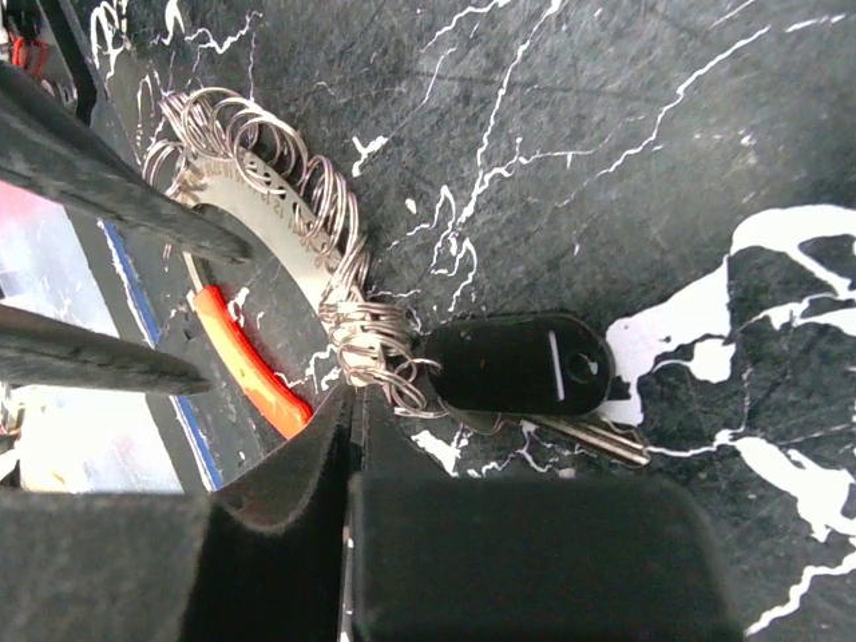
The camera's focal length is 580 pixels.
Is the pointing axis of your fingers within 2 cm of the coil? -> nope
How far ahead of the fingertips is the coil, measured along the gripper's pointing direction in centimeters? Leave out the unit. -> 9.0
